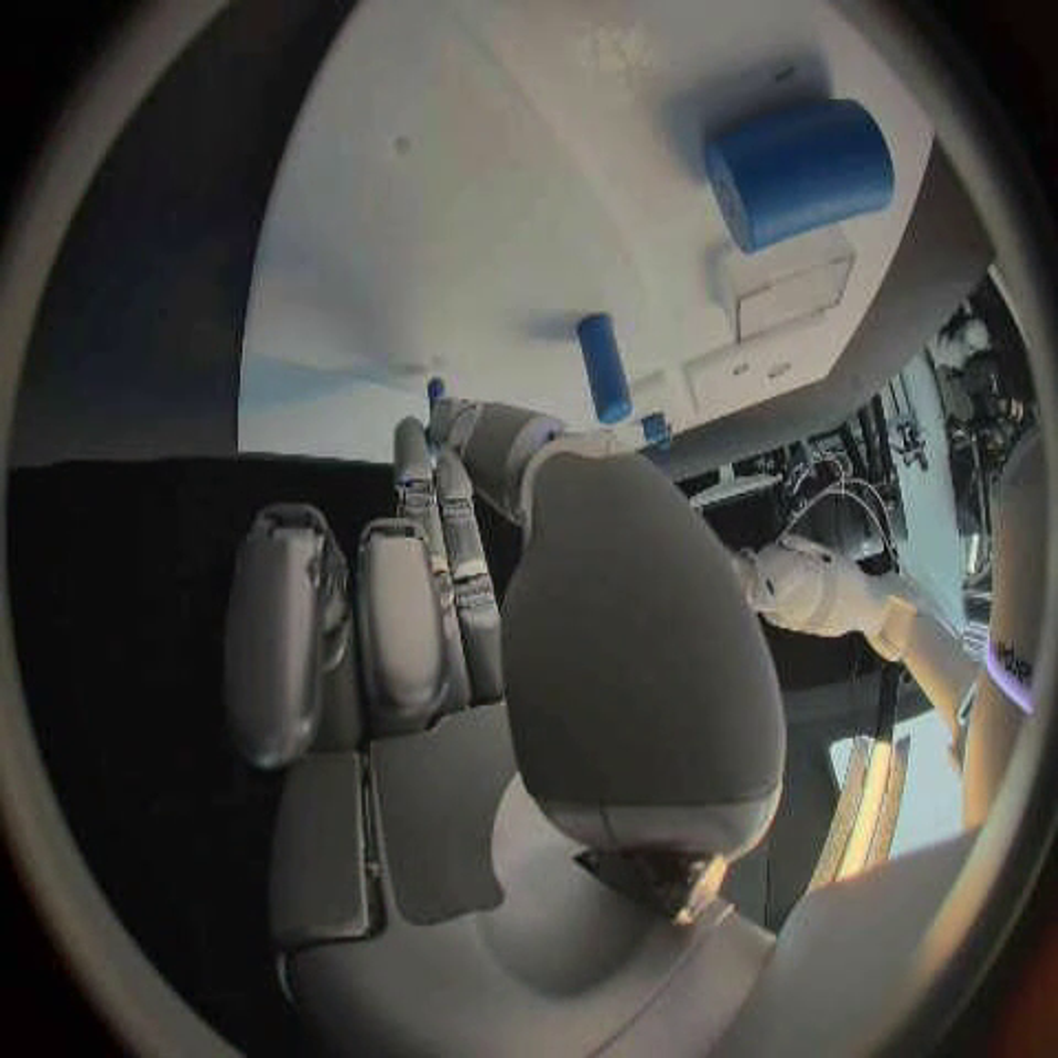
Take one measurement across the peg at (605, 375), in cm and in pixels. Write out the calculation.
Actual size ≈ 4.2 cm
Endpoints: (590, 313), (617, 422)
Size in pixels = sqrt((617 - 590)^2 + (422 - 313)^2) = 112 px
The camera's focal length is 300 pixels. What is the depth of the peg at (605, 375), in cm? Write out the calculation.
Distance = focal length * actual size / size in pixels = 300 * 4.2 / 112 = 11.2 cm
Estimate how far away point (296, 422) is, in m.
0.140
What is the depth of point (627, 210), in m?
0.076
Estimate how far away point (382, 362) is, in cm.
12.0
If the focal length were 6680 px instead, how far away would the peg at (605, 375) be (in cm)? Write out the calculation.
Distance = focal length * actual size / size in pixels = 6680 * 4.2 / 112 = 250.5 cm
